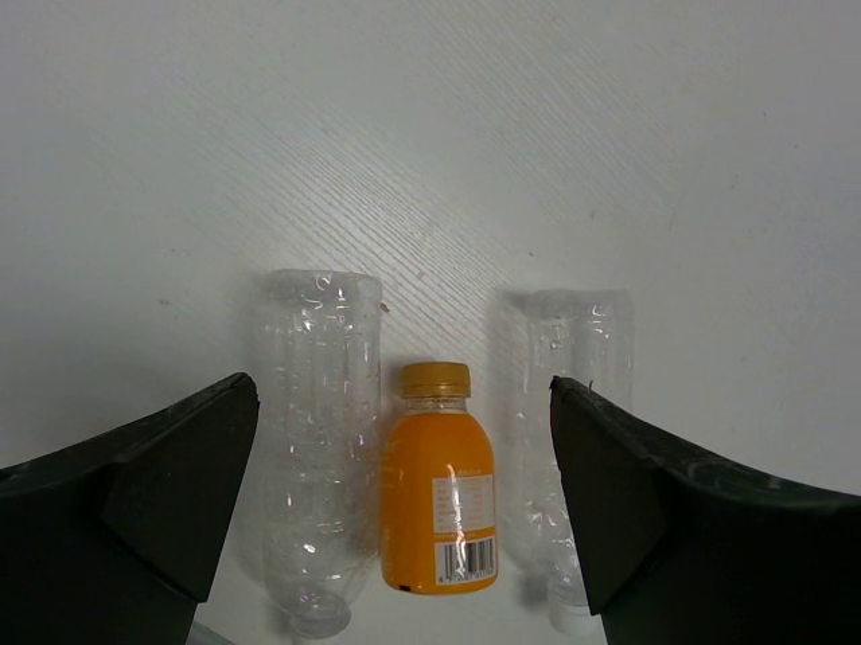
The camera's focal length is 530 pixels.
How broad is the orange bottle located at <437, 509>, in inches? I'd say 2.3 inches.
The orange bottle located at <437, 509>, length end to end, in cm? 11.4 centimetres.
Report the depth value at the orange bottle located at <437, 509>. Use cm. Roughly 26.1 centimetres from the viewpoint.
